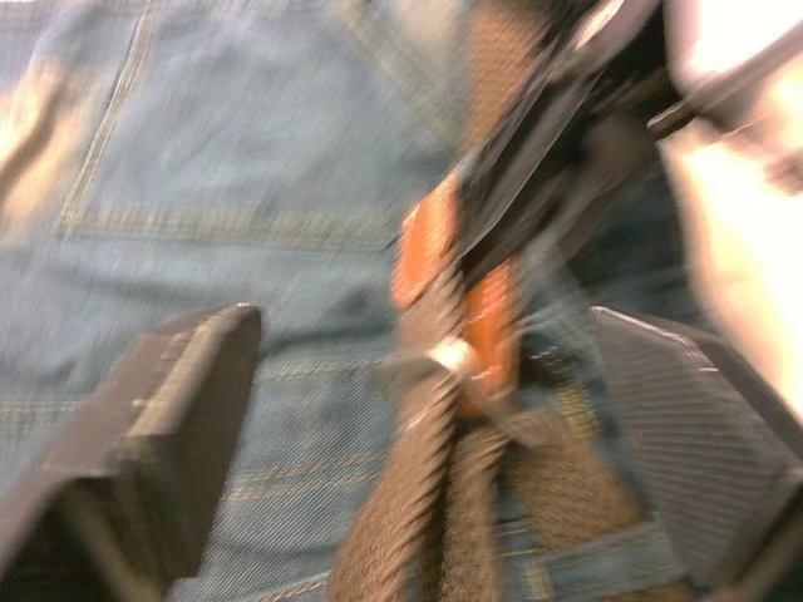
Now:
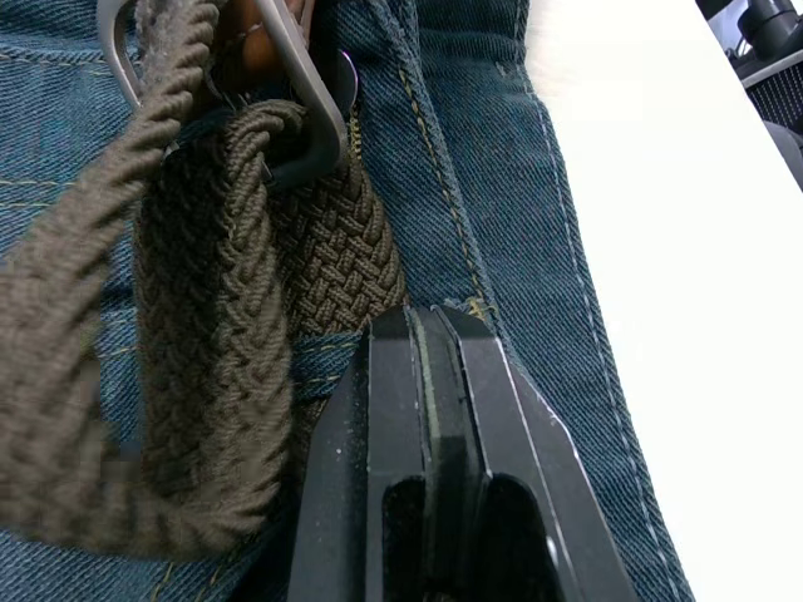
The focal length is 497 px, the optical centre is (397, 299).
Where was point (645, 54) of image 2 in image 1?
out of view
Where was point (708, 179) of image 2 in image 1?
out of view
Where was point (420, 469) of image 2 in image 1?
out of view
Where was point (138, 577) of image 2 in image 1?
out of view
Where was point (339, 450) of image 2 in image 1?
out of view
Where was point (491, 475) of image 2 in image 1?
out of view
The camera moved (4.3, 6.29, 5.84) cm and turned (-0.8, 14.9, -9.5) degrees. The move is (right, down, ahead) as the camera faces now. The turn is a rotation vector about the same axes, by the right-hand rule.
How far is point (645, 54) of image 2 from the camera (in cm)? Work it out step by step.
Match in image 1: out of view, so can't triangulate
Depth by eye: about 17.3 cm
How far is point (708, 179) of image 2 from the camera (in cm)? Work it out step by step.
Match in image 1: out of view, so can't triangulate
Depth by eye: about 15.5 cm
